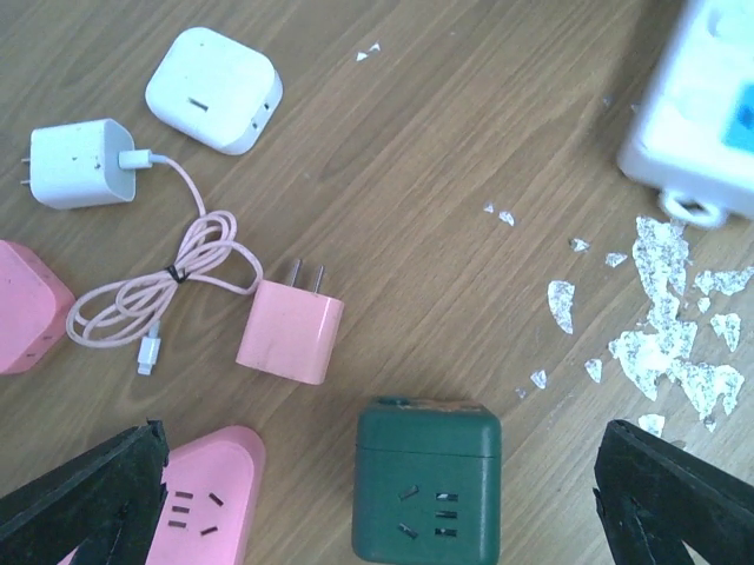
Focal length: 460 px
Query: To move the view from the white charger at (x=77, y=165) over to the white square block at (x=215, y=90), should the frame pan left or right?
Result: right
Query: If a cover slid in from the right edge of the image, would the white charger at (x=77, y=165) be hidden before or after the pink charger at (x=291, y=333)?
Result: after
